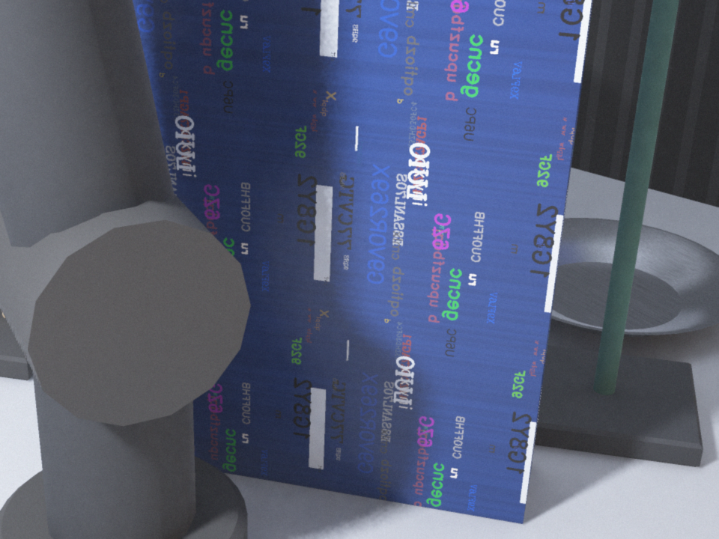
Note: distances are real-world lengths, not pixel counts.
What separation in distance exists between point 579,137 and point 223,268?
82.8 cm

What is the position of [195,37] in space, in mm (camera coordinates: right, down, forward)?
(-70, -99, 499)

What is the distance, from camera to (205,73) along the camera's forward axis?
505 millimetres

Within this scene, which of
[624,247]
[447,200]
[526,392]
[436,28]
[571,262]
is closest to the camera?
[436,28]

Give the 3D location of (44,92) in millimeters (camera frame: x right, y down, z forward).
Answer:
(-105, -59, 388)

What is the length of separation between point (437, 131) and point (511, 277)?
0.074 metres

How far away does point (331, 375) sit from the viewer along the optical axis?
0.559m

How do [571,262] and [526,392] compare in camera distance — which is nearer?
[526,392]

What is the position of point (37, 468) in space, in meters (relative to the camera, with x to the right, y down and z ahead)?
(-0.165, 0.102, 0.597)

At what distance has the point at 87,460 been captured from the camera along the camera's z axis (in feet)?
1.517

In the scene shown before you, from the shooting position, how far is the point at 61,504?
479 mm

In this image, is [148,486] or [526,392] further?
[526,392]

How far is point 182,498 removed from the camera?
1.619 feet

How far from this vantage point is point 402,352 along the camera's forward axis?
1.788ft

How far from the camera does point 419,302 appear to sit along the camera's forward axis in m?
0.531

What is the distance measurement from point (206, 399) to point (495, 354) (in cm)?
14.8

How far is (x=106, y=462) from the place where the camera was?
463mm

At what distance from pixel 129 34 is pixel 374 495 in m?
0.280

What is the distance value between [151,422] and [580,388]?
28.5 cm

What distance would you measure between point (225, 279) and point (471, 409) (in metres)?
0.167

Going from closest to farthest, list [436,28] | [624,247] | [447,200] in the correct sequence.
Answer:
1. [436,28]
2. [447,200]
3. [624,247]

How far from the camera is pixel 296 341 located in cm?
55.5
